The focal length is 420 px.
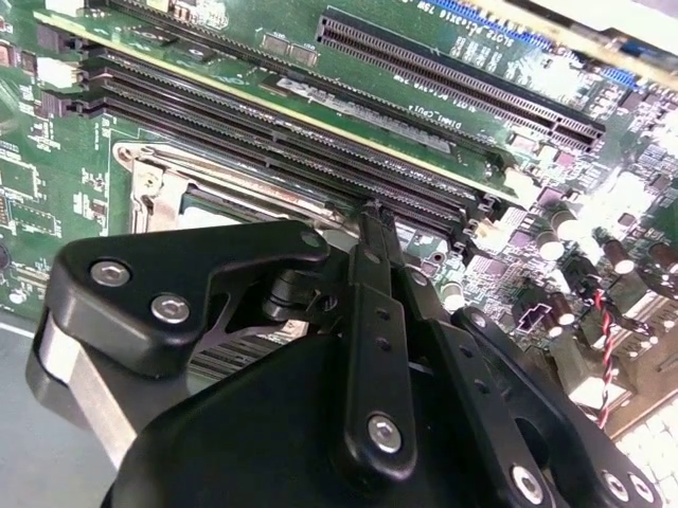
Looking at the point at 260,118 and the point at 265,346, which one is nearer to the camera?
the point at 260,118

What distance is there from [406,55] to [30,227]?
0.577 ft

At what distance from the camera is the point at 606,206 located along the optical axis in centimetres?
14.6

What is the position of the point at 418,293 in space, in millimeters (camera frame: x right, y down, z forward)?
(23, 12, 117)

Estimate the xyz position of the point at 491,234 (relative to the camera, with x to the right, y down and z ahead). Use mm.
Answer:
(50, -5, 137)

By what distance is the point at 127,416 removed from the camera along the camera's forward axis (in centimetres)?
6.5

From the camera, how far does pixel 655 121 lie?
0.129m

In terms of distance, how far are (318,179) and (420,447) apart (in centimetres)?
9.9

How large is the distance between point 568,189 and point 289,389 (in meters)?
0.122

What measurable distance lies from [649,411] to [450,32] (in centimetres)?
14.6

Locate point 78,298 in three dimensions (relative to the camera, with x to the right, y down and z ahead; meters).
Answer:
(-0.043, 0.008, 0.069)

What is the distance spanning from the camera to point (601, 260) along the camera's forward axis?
0.517 feet

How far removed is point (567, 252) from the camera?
158 millimetres

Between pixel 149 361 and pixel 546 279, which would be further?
pixel 546 279

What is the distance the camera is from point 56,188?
171 millimetres

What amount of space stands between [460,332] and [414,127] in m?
0.066

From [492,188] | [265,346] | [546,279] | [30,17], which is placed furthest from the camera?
[265,346]

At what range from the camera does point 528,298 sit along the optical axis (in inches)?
6.44

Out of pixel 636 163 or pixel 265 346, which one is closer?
pixel 636 163

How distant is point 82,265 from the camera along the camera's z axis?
7.4 cm

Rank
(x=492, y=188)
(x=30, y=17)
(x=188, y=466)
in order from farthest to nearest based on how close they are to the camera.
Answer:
(x=30, y=17) > (x=492, y=188) > (x=188, y=466)

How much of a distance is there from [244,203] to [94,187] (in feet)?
0.213

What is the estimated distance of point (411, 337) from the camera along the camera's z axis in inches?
4.17
